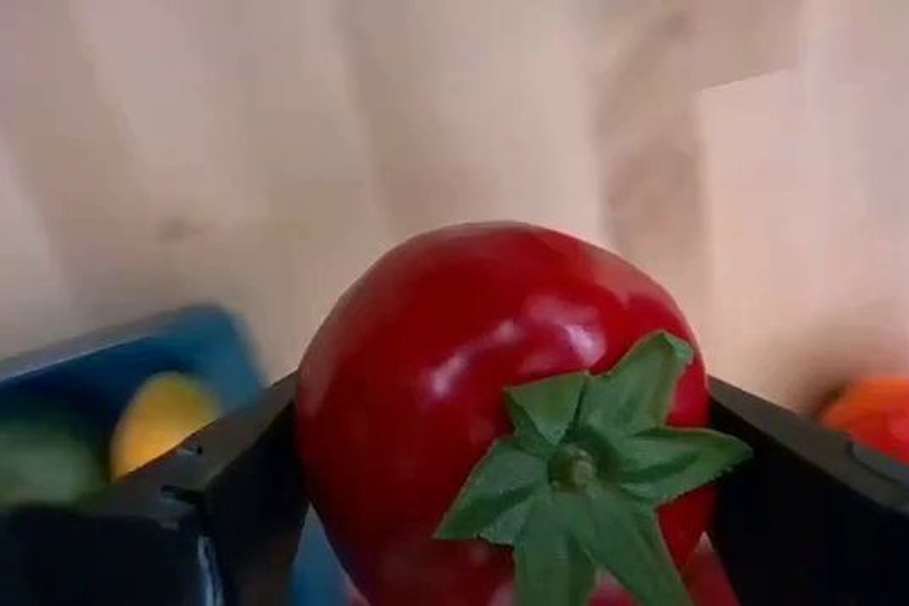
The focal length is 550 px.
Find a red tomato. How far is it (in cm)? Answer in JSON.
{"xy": [497, 305], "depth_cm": 6.9}
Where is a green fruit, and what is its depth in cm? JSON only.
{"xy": [17, 453], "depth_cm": 21.4}
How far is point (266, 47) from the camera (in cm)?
21.8
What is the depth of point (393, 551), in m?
0.071
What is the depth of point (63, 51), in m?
0.214
